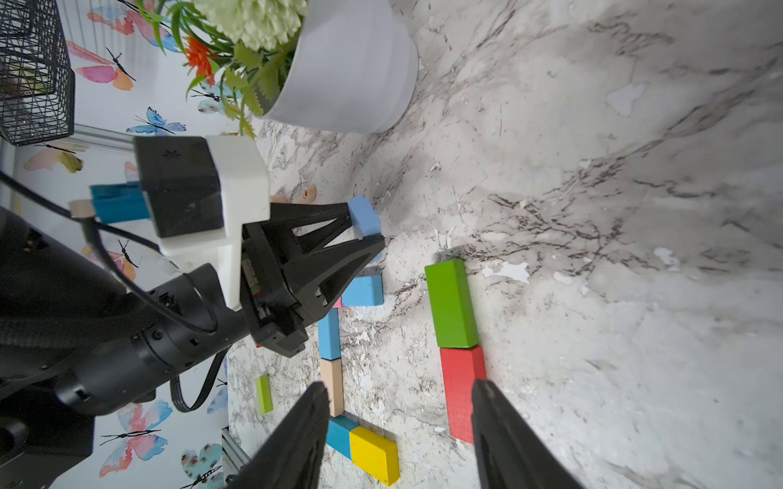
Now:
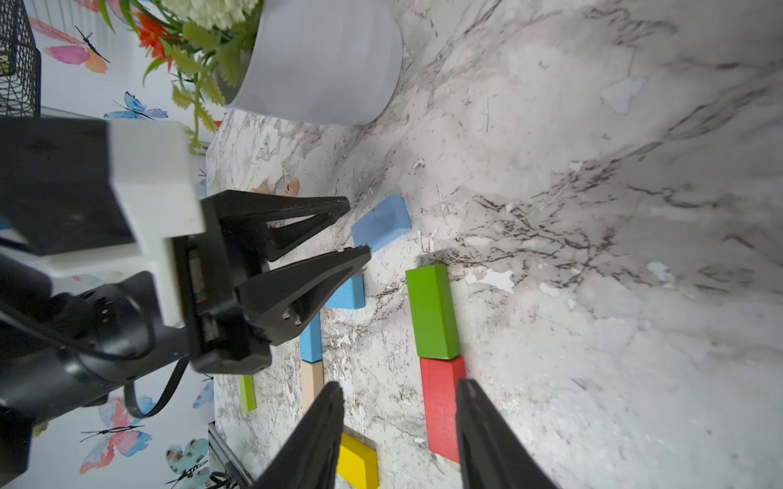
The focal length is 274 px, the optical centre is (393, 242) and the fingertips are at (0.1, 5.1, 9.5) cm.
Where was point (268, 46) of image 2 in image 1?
[304, 63]
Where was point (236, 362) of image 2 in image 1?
[285, 336]
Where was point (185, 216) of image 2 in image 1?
[260, 205]
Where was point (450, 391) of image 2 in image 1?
[470, 379]
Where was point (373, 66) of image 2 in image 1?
[392, 78]
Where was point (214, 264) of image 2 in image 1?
[263, 258]
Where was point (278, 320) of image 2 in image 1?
[312, 297]
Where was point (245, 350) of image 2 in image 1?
[291, 326]
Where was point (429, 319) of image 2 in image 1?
[448, 310]
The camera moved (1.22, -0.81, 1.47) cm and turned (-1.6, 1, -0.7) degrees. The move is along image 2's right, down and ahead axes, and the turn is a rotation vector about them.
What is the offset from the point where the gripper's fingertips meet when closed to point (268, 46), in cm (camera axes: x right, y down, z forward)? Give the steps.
In image 1: (304, 63)
Lens distortion: small
With the camera's turn undone = (304, 63) rotated by (1.6, -1, 0.7) degrees = (299, 50)
Shift in x = 299 - 268 = 31 px
Pixels from centre = 299 - 393 = -94 px
Depth = (focal length * move right - pixels from centre * move ahead) / shift = (274 * 1.22 - (-94) * 1.47) / 31 = (334.28 - (-138.18)) / 31 = 472.46 / 31 = 15.2 cm
Right of the camera ~ -6.9 cm
Down from the camera ~ -10.2 cm
Offset = (right, down, depth) - fingertips = (-6.9, -10.2, 15.2) - (0.1, 5.1, 9.5) = (-7.0, -15.3, 5.7) cm
If I closed now, would that point be between the fingertips? no
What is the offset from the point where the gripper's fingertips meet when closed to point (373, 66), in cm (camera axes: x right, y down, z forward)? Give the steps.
In image 1: (392, 78)
Lens distortion: small
With the camera's turn undone = (392, 78) rotated by (1.6, -1, 0.7) degrees = (389, 67)
Shift in x = 389 - 373 = 16 px
Pixels from centre = 389 - 393 = -4 px
Depth = (focal length * move right - pixels from centre * move ahead) / shift = (274 * 1.22 - (-4) * 1.47) / 16 = (334.28 - (-5.88)) / 16 = 340.16 / 16 = 21.3 cm
Right of the camera ~ -1.6 cm
Down from the camera ~ -12.8 cm
Offset = (right, down, depth) - fingertips = (-1.6, -12.8, 21.3) - (0.1, 5.1, 9.5) = (-1.7, -17.9, 11.8) cm
If I closed now, would that point be between the fingertips? no
